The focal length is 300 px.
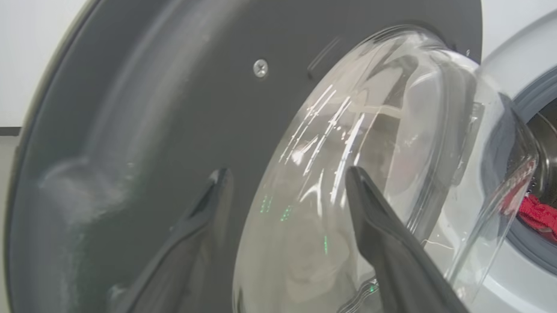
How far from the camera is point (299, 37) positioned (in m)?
0.12

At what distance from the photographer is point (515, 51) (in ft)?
1.12

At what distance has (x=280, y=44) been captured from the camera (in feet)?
0.37

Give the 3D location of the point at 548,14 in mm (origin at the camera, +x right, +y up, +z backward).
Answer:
(309, 161, -300)

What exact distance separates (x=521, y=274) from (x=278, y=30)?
537 mm

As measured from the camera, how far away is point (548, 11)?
0.30 metres

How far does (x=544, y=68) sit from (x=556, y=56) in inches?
0.71

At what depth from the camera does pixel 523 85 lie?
349mm

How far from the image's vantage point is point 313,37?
0.12 metres

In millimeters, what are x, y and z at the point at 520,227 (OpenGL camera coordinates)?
(350, -104, -416)

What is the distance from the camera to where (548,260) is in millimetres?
406

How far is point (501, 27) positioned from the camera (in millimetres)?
328

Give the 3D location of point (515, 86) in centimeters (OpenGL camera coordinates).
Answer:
(30.6, 8.9, -35.5)

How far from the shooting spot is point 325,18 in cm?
12.1
